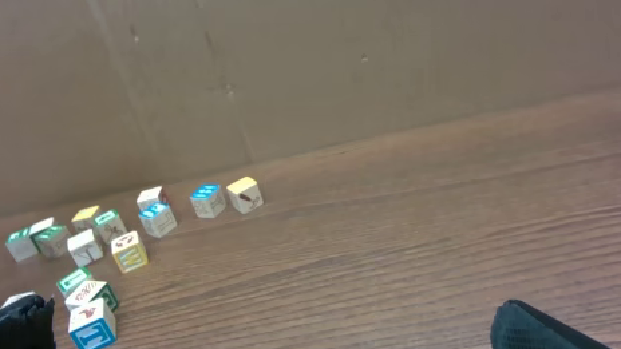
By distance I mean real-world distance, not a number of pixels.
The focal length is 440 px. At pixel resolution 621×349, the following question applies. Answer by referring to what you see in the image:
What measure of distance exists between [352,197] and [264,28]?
0.253 m

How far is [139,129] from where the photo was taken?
2.108 ft

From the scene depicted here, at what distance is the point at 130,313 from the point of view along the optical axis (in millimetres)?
409

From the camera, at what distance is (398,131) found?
2.041 feet

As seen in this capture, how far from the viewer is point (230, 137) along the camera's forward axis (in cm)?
63.9

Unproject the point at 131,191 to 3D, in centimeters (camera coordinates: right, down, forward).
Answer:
(-28.8, 2.8, 68.5)

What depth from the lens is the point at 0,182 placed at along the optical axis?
0.718 metres

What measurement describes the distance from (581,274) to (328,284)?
189 millimetres

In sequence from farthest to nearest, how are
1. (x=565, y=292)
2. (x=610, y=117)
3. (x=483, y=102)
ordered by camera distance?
1. (x=483, y=102)
2. (x=610, y=117)
3. (x=565, y=292)

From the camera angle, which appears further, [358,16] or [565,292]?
[358,16]

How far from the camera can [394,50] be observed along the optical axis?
0.570 metres

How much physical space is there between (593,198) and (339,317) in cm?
24.8

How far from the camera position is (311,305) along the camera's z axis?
363mm

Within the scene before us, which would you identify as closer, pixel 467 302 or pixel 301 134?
pixel 467 302

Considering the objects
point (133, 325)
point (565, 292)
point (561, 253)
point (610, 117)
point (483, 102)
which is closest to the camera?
point (565, 292)

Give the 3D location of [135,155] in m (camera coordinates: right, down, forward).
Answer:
(-0.274, -0.029, 0.665)

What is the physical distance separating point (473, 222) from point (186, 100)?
1.369 feet

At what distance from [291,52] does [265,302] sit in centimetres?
34.0

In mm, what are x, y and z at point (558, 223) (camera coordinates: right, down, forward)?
(208, 41, 376)

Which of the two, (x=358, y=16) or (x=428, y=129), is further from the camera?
(x=428, y=129)

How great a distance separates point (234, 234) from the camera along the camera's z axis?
48.7 centimetres

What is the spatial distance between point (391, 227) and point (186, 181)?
1.185 feet

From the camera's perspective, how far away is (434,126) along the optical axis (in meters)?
0.606
